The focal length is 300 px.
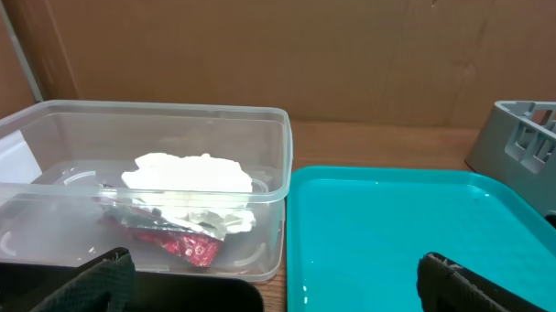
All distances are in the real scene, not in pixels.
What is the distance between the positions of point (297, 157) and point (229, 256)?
0.23 meters

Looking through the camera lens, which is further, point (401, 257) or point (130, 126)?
point (130, 126)

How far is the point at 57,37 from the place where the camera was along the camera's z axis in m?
0.57

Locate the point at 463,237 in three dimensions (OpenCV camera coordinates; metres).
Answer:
(0.210, 0.093, 0.334)

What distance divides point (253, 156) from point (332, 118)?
26.9cm

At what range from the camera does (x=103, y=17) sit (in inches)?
21.63

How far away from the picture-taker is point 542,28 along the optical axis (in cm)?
51.2

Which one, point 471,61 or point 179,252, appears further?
point 471,61

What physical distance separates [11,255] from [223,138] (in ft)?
0.81

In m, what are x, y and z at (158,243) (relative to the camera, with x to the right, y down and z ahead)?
(-0.117, 0.085, 0.287)

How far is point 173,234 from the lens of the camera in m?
0.28

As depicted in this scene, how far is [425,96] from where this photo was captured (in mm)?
585

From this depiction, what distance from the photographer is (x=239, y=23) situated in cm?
53.5

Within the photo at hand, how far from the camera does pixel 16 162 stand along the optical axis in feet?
1.08

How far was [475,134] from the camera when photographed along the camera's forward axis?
0.59 meters

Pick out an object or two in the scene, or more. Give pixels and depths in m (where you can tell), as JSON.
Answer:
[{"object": "red wrapper", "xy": [189, 248], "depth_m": 0.283}, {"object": "clear tub", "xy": [167, 109]}]

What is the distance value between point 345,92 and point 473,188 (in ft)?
0.93

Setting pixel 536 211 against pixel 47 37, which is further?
pixel 47 37
